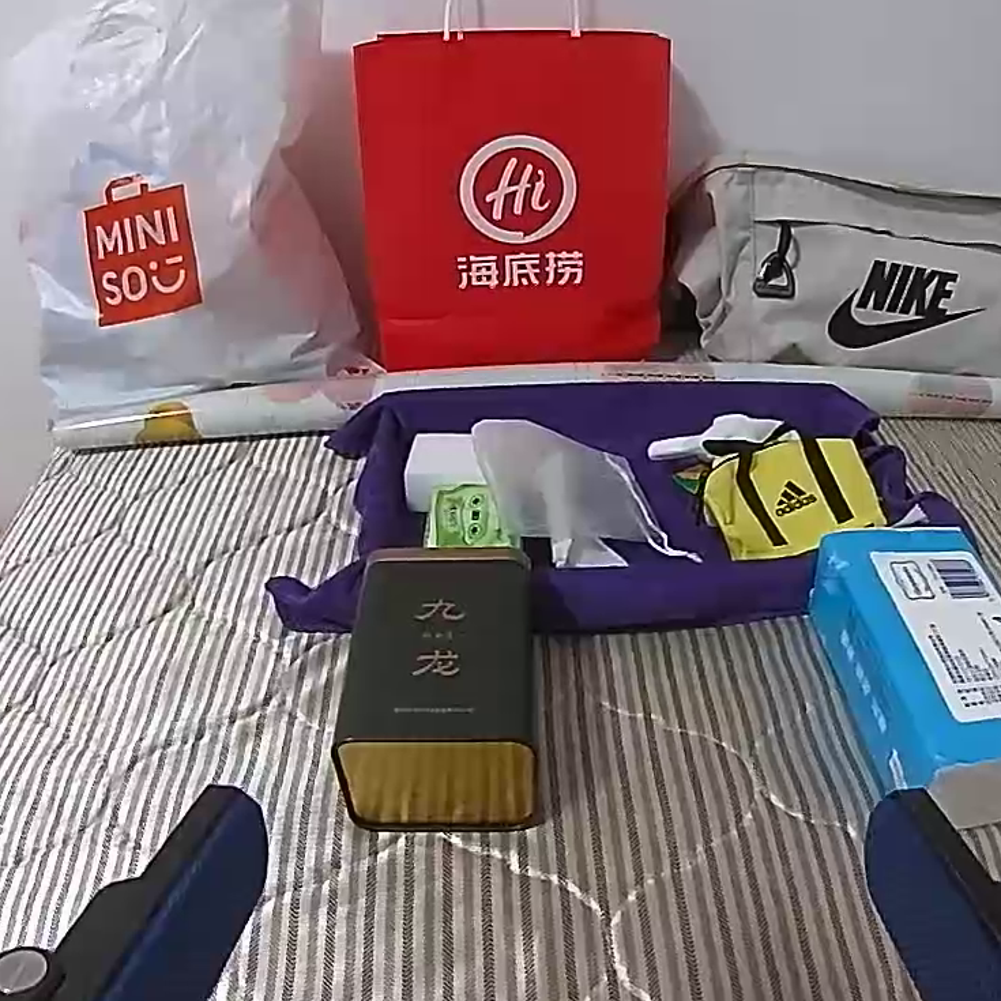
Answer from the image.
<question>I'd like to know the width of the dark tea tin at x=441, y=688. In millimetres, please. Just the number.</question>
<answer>79</answer>
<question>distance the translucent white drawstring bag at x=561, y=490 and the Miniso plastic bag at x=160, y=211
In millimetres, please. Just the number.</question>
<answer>339</answer>
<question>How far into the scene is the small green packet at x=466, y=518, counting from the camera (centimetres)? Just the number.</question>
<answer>46.1</answer>
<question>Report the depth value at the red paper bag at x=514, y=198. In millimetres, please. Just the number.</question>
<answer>572</answer>
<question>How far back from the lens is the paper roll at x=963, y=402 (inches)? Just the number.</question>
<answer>24.7</answer>
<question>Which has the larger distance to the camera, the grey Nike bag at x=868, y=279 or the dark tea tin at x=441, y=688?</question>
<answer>grey Nike bag</answer>
